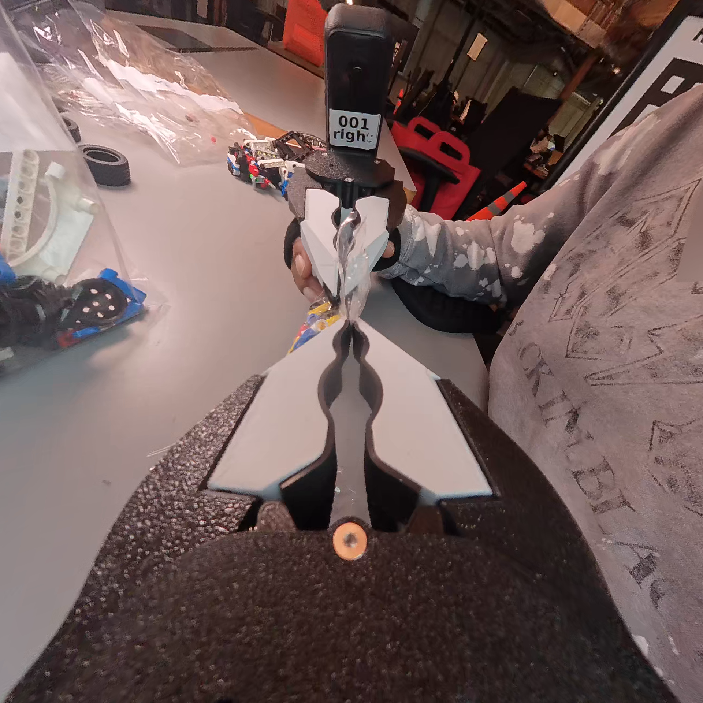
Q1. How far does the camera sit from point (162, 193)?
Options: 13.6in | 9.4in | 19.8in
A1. 13.6in

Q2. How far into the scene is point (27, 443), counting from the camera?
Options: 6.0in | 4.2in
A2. 6.0in

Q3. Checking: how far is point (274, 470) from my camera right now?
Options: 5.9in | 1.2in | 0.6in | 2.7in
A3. 2.7in

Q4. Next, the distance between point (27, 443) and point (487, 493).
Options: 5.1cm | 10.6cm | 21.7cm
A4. 21.7cm

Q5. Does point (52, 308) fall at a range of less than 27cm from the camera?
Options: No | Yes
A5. Yes

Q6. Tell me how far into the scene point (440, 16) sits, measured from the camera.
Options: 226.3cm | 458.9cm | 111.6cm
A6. 458.9cm

